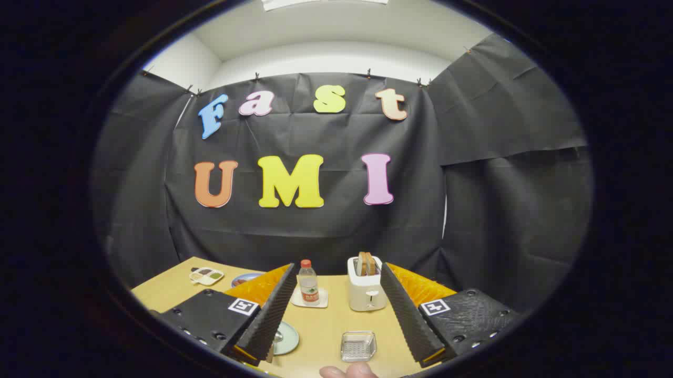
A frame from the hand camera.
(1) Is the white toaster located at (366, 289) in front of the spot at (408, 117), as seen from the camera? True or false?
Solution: True
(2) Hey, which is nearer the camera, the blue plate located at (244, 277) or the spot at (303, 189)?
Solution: Looks like the blue plate located at (244, 277).
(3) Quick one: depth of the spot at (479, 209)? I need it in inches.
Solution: 22.8 in from the camera.
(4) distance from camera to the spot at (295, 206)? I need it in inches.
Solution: 32.5 in or so.
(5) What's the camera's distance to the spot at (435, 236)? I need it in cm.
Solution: I'd say 81.7 cm.
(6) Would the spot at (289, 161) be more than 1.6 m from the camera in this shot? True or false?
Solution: False
